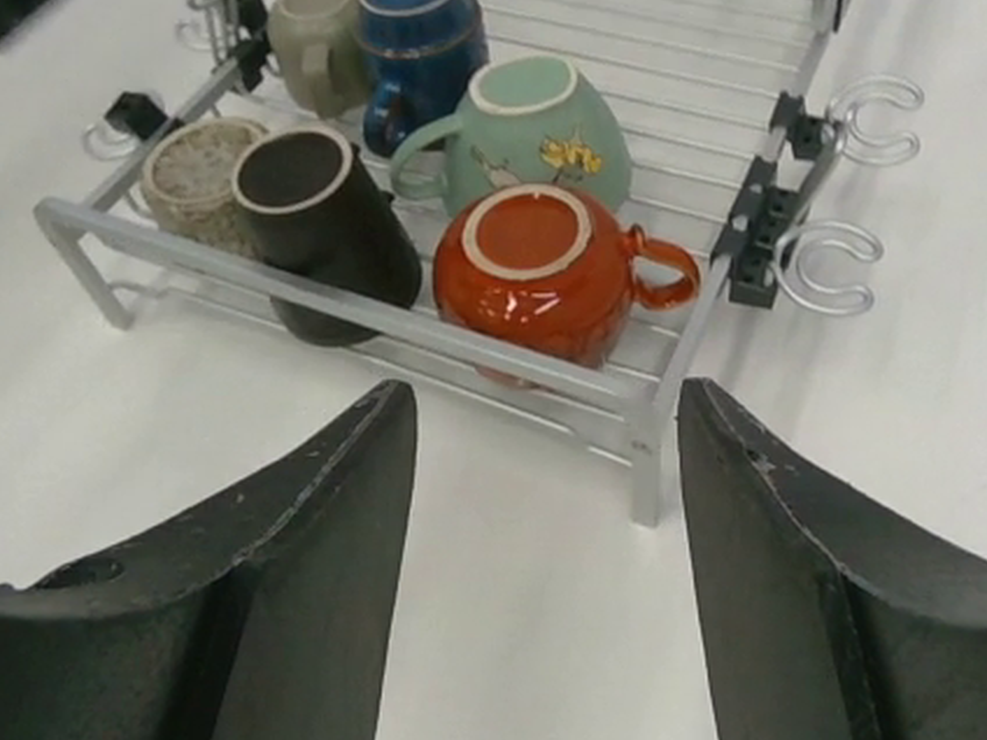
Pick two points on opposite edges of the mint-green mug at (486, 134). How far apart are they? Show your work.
Actual size: about 9.8 cm
Endpoints: (407, 137), (619, 131)
Size in the image = sqrt((619 - 407)^2 + (137 - 131)^2) = 212 px
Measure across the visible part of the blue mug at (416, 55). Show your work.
Actual size: about 5.9 cm
Endpoints: (367, 58), (488, 52)
Size in the image = sqrt((488 - 367)^2 + (58 - 52)^2) = 121 px
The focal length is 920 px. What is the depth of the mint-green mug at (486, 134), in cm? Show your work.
Depth = focal length * actual size / size in the image = 920 * 9.8 / 212 = 42.5 cm
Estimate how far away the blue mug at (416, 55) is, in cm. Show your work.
Depth = focal length * actual size / size in the image = 920 * 5.9 / 121 = 44.9 cm
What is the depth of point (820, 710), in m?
0.071
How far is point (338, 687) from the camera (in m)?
0.098
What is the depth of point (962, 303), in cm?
44.4
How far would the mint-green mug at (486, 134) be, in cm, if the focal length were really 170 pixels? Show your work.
Depth = focal length * actual size / size in the image = 170 * 9.8 / 212 = 7.9 cm
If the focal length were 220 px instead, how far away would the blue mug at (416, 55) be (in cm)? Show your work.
Depth = focal length * actual size / size in the image = 220 * 5.9 / 121 = 10.7 cm
